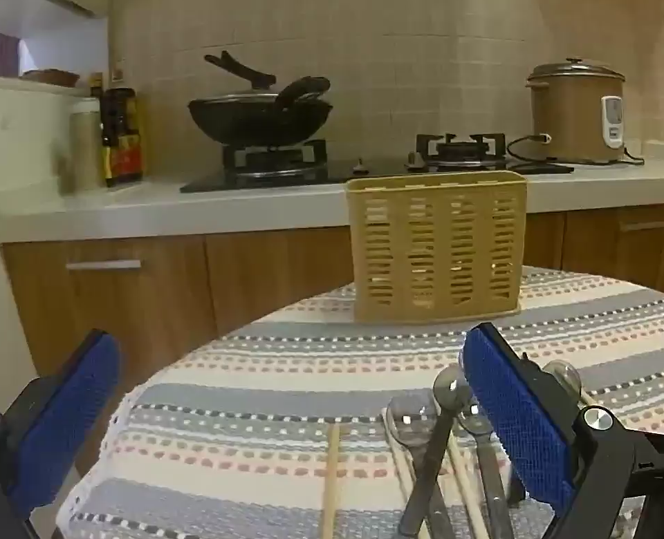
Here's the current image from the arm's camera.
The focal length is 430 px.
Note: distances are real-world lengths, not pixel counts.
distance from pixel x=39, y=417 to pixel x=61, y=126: 98 cm
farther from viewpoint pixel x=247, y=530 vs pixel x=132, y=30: pixel x=132, y=30
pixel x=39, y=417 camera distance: 7 cm
